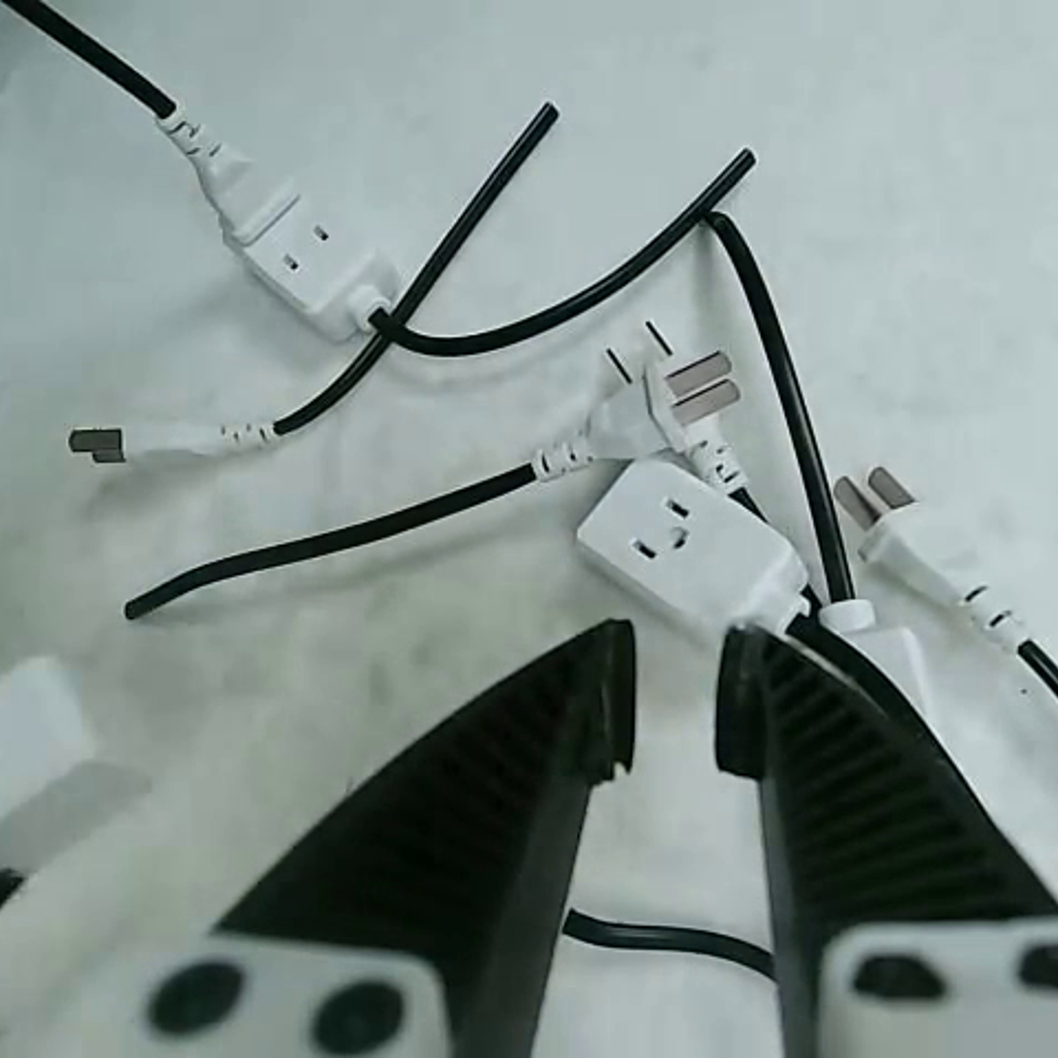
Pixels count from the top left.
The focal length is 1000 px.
the white plug at (664, 534) aperture needed	2.9cm
